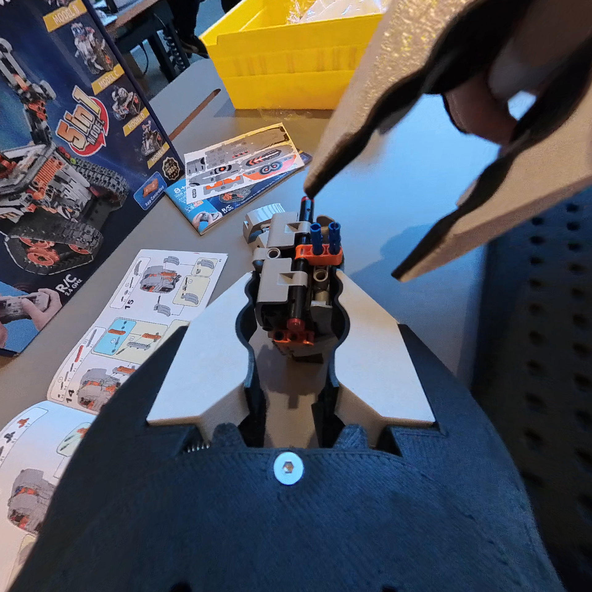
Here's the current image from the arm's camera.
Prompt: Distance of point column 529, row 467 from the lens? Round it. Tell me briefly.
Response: Estimated at 5 inches.

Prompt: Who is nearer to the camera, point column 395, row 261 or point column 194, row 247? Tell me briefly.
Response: Point column 395, row 261 is closer to the camera.

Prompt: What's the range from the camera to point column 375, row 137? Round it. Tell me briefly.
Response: Around 13 inches.

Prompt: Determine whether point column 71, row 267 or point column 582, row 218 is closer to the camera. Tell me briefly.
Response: Point column 582, row 218 is closest.

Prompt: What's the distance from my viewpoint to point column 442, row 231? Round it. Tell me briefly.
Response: Estimated at 3 inches.

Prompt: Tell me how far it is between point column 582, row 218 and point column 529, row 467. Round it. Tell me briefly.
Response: Estimated: 8 inches.

